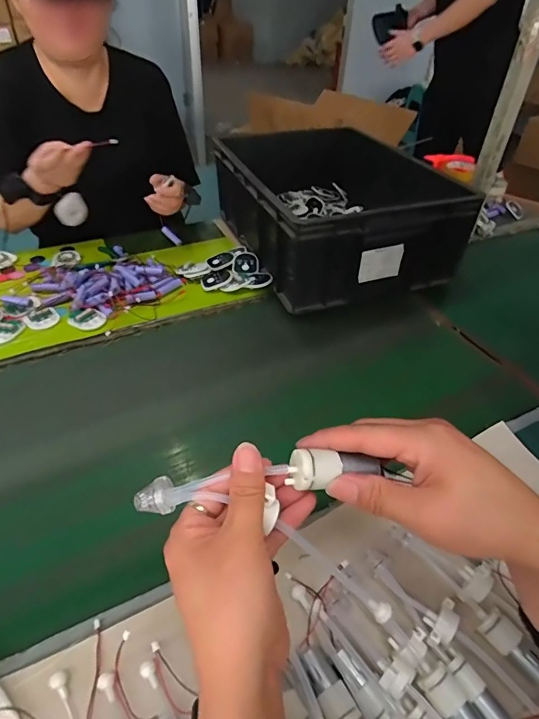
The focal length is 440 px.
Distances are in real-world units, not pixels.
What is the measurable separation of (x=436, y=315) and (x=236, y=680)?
2.199ft

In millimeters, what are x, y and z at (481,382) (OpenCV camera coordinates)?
(343, 37, 705)

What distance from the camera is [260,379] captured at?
66.2 centimetres

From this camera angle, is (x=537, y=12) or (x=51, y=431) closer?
(x=51, y=431)

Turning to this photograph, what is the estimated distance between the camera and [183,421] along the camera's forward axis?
2.178 ft

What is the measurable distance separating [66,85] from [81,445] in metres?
0.758

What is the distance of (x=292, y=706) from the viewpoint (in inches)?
12.75

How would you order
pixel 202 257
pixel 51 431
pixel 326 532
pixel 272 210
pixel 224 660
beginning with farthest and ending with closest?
pixel 202 257 > pixel 272 210 > pixel 51 431 > pixel 326 532 > pixel 224 660

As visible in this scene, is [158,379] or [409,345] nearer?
[158,379]

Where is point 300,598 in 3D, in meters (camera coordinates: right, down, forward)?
(0.029, 0.221, 0.403)

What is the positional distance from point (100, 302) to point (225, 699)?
24.90 inches

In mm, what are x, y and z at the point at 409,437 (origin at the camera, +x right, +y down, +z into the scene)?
(86, 48, 268)

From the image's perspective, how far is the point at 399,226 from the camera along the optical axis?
695 millimetres

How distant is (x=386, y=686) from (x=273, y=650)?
154mm

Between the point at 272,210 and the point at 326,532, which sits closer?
the point at 326,532

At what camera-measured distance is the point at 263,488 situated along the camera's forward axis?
10.91 inches

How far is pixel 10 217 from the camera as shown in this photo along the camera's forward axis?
0.863 meters

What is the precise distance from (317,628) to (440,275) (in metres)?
0.641

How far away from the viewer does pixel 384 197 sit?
101.1 cm

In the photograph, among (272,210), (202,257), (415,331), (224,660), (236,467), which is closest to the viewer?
(224,660)

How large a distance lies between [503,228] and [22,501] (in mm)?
1114

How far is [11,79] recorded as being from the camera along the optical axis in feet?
2.870

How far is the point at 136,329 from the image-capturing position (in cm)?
71.9
